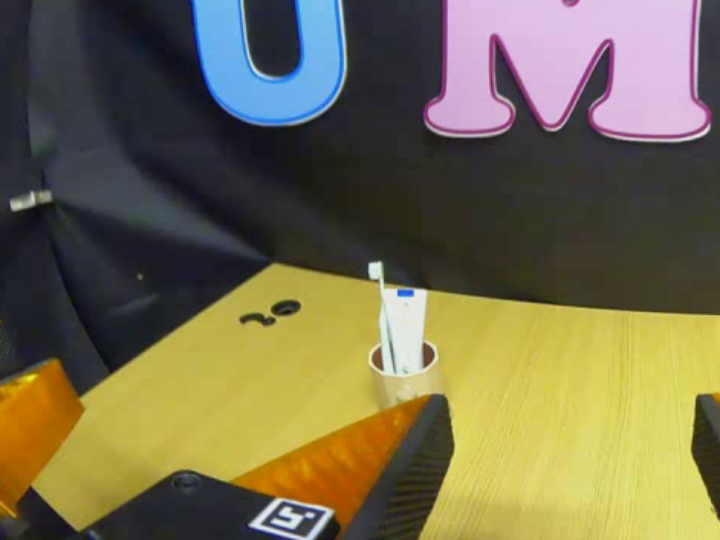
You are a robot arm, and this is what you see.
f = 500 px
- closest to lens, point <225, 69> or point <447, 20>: Point <447, 20>.
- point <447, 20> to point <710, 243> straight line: 49.0 cm.
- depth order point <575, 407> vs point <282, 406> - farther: Point <282, 406>.
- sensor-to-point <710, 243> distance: 53.8 cm.
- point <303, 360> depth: 73.1 cm.
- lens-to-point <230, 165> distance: 82.7 cm.
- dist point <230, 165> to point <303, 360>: 38.0 cm.
